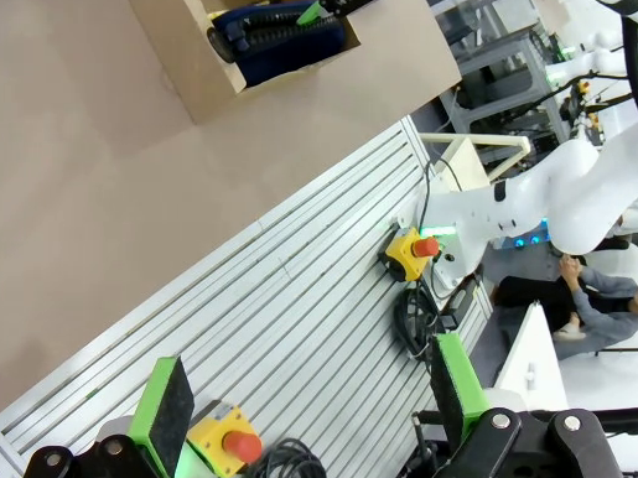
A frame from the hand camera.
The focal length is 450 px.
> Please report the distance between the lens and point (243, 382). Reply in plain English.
The depth is 24.8 inches.
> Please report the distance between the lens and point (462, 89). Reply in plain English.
The depth is 100.8 inches.
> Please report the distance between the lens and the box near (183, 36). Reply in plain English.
The depth is 16.1 inches.
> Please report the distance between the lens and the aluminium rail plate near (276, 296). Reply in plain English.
The depth is 27.3 inches.
